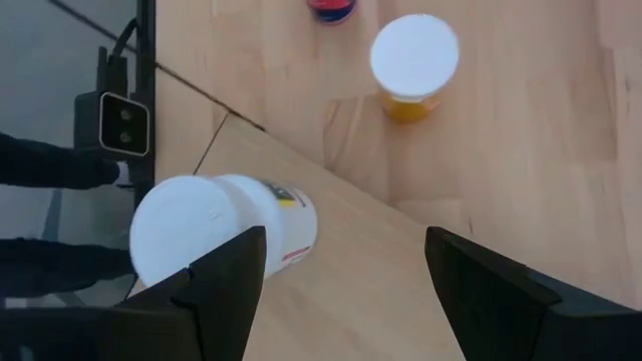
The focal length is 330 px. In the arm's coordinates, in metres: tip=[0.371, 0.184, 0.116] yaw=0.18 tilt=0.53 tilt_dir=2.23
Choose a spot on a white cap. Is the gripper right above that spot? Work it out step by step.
White cap: pixel (415, 48)
Where the gripper would land: (373, 230)
Gap right in the image: about 0.025 m
Gap up in the image: about 0.094 m
Image right, in the arm's axes = (cos(yaw), sin(yaw)) = (cos(0.18), sin(0.18)) = (0.984, 0.179)
Image up, in the arm's axes = (-sin(yaw), cos(yaw)) = (-0.179, 0.984)
Move = gap right * image right + gap up * image up = 0.025 * (0.984, 0.179) + 0.094 * (-0.179, 0.984) = (0.008, 0.097) m
Goal = tip + move = (0.371, 0.184) + (0.008, 0.097) = (0.379, 0.281) m
Distance to move = sqrt(0.008^2 + 0.097^2) = 0.097 m
Lined up (within 0.02 m)? 0.097 >= 0.02, so no
